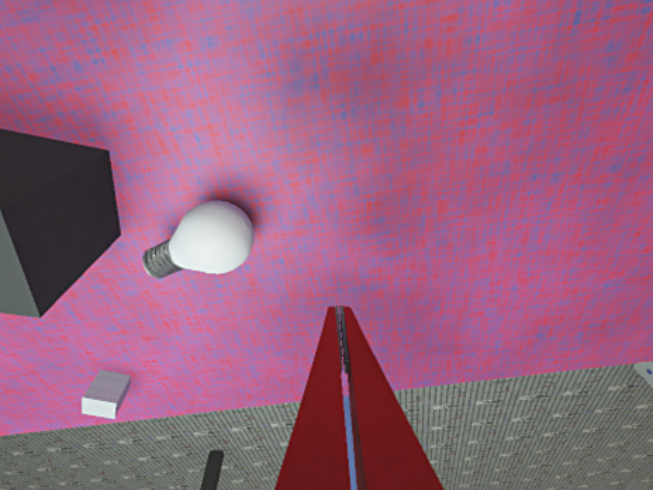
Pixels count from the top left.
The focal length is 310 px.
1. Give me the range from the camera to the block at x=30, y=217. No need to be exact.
4 in.
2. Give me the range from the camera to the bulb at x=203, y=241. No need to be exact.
5 in.
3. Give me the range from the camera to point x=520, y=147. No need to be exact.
6 in.
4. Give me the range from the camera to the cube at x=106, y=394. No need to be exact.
9 in.
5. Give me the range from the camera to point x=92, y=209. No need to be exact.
5 in.
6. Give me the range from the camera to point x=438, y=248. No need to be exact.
7 in.
